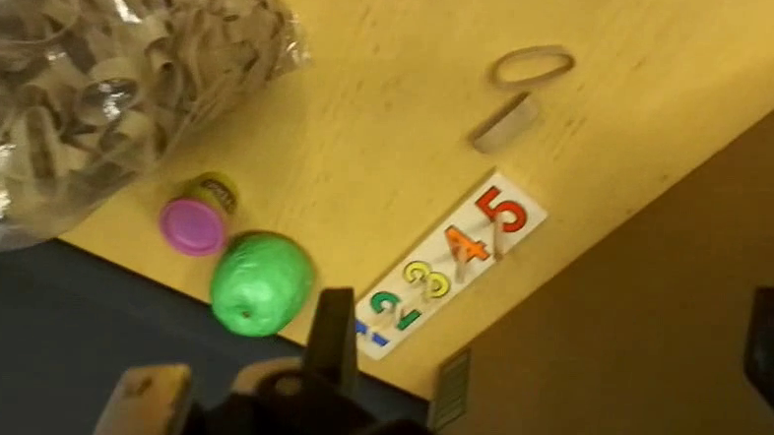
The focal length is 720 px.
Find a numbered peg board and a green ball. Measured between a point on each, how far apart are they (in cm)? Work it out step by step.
Numbered peg board: pixel (494, 217), depth ≈ 53.9 cm
Green ball: pixel (263, 276), depth ≈ 54.5 cm
Offset across the image ≈ 18.0 cm
Depth offset = 54.5 - 53.9 = 0.6 cm
Straight-line distance = √(offset across the image² + depth offset²) = √(18.0² + 0.6²) = 18.0 cm
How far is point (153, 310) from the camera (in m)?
0.651
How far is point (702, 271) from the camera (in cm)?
42.8
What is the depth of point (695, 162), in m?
0.502
